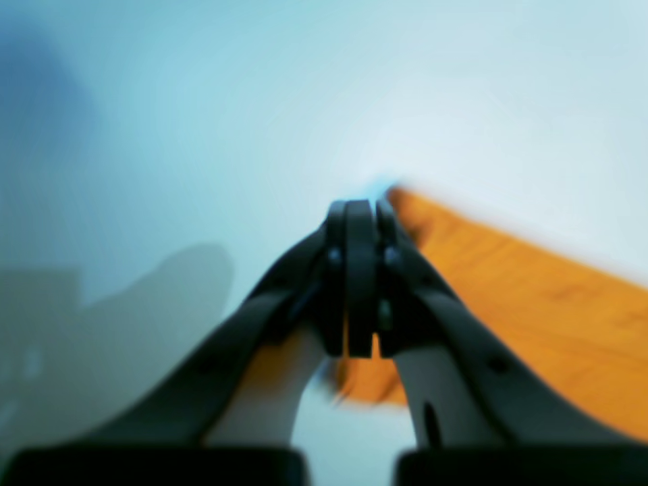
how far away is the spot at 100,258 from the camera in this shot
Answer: About 22.0 cm
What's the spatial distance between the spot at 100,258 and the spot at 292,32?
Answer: About 17.4 cm
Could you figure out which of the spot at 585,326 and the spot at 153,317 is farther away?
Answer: The spot at 585,326
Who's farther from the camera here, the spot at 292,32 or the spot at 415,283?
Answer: The spot at 292,32
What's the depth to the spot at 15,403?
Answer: About 22.3 cm
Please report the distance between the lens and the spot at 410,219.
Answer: About 24.1 cm
